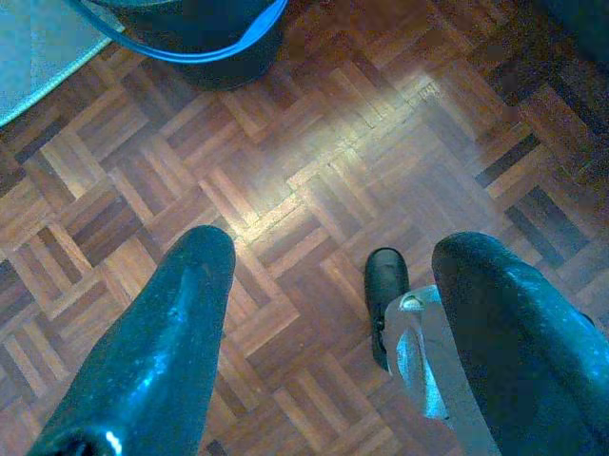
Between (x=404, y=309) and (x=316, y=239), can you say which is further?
(x=316, y=239)

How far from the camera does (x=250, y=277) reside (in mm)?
657

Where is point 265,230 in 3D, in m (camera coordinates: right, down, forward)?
(-0.070, 0.003, 0.662)

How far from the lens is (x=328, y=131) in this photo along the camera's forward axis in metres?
0.669

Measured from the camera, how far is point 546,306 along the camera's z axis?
0.064 metres

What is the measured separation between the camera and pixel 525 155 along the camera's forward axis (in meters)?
0.644

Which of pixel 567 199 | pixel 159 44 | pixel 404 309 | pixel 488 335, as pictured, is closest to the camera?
pixel 488 335

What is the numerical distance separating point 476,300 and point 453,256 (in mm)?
15

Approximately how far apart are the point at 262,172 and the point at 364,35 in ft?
1.016

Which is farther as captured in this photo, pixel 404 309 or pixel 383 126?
pixel 383 126

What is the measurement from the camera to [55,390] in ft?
2.155

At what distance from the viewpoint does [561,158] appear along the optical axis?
63.9 centimetres

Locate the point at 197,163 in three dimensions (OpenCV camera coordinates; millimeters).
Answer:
(-195, -117, 683)

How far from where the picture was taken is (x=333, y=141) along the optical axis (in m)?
0.667

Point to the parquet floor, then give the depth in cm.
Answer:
(314, 190), 66.2 cm

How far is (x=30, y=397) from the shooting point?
0.658 m

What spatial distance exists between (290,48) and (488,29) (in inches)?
13.91

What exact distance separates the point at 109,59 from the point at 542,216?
2.717 ft
